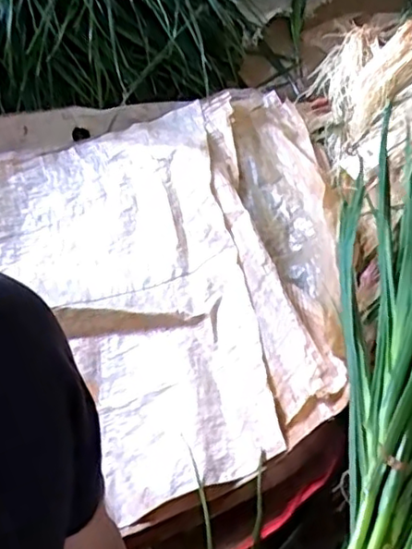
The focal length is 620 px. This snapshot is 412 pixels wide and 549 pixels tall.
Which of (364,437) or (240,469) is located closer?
(364,437)

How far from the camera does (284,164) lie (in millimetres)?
802

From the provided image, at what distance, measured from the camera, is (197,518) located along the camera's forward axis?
0.601 metres

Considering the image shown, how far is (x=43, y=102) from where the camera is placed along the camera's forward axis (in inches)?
37.96

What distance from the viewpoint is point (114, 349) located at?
0.710 metres

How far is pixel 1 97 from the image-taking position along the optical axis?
962mm

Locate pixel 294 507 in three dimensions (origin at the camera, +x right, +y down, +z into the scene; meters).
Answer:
(0.079, 0.207, 0.560)

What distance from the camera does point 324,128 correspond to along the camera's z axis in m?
0.878

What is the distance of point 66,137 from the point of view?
0.944 metres

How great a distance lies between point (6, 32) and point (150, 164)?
12.46 inches

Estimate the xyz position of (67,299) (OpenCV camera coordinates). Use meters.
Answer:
(-0.161, 0.029, 0.742)

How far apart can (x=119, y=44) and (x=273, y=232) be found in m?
0.434

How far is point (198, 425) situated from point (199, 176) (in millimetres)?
319

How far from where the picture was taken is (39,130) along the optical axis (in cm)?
94.5

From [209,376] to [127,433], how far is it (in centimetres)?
10.3

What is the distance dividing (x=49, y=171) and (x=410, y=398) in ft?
2.214

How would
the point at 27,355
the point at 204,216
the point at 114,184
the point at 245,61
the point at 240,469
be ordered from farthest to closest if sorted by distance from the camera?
the point at 245,61, the point at 114,184, the point at 204,216, the point at 240,469, the point at 27,355

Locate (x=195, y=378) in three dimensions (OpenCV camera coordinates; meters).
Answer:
(-0.010, 0.106, 0.645)

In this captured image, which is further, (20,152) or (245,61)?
(245,61)

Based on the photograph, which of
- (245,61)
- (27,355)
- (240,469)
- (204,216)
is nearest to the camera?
(27,355)

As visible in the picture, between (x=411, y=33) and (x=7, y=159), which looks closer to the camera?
(x=411, y=33)

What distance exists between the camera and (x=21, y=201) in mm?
874

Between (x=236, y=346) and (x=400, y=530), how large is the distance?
31.1 cm
